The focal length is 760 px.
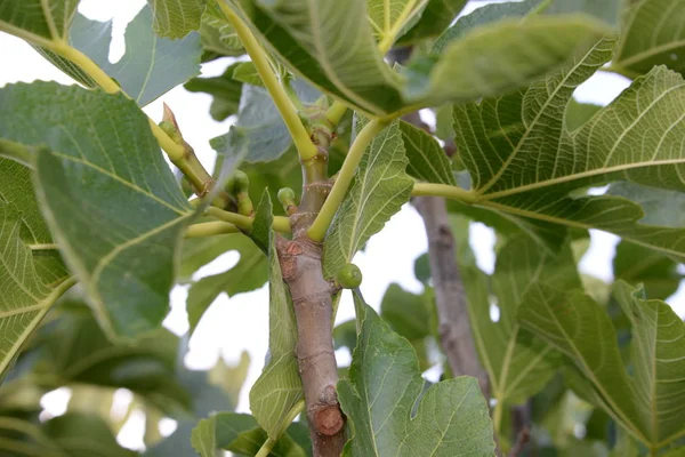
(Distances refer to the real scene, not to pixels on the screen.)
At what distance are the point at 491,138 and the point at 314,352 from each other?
10.7 inches

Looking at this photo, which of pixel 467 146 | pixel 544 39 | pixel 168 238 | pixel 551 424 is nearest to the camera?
pixel 544 39

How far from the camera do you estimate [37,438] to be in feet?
4.74

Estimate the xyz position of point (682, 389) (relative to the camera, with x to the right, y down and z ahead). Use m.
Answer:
(0.32, 0.15, 0.72)

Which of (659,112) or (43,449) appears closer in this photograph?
(659,112)

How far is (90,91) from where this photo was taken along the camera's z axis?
18.0 inches

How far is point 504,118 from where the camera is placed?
2.15 feet

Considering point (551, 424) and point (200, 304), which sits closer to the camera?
point (200, 304)

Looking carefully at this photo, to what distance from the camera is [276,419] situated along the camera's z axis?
0.56 m

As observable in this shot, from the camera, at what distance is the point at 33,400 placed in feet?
4.97

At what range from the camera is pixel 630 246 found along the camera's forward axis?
44.0 inches

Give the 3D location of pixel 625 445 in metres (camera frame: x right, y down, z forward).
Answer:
(0.33, 0.26, 0.90)

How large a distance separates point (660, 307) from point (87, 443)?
1.14 metres

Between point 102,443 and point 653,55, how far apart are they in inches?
45.2

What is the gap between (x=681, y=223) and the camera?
0.84 meters

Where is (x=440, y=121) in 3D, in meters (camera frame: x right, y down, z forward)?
(0.14, -0.15, 1.05)

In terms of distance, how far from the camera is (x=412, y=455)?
0.53m

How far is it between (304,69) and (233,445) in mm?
386

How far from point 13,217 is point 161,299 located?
27 cm

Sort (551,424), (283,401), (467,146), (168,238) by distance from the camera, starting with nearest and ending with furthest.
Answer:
(168,238) → (283,401) → (467,146) → (551,424)

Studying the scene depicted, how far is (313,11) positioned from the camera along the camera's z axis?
0.37 meters

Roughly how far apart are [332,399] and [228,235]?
56 cm

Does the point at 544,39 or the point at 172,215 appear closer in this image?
the point at 544,39
